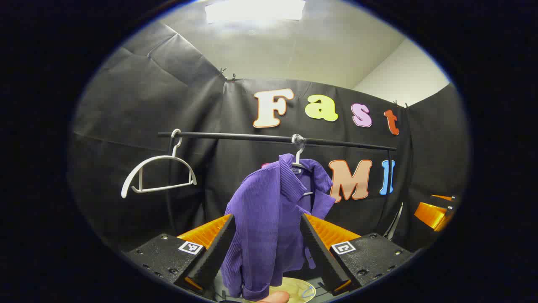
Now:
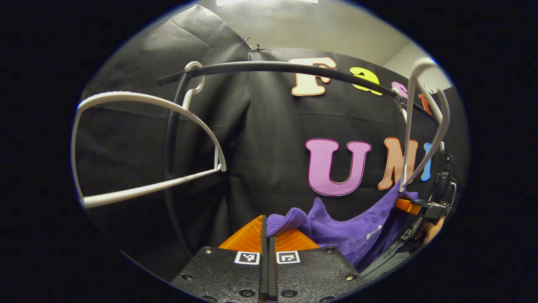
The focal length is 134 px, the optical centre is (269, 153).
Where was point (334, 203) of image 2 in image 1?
hidden
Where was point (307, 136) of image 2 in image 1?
[263, 161]
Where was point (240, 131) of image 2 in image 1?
[212, 156]
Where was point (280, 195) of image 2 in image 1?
hidden
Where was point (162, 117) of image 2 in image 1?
[159, 151]
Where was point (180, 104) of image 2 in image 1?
[170, 154]
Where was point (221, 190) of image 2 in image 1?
[199, 198]
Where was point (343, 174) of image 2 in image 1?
hidden
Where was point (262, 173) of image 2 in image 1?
[228, 187]
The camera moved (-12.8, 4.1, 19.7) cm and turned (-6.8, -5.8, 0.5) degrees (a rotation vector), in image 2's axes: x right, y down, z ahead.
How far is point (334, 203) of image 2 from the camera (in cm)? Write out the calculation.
Same point in image 1: hidden, so can't triangulate
Depth: about 51.8 cm
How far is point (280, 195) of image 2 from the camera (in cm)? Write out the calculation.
Same point in image 1: hidden, so can't triangulate
Depth: about 54.0 cm
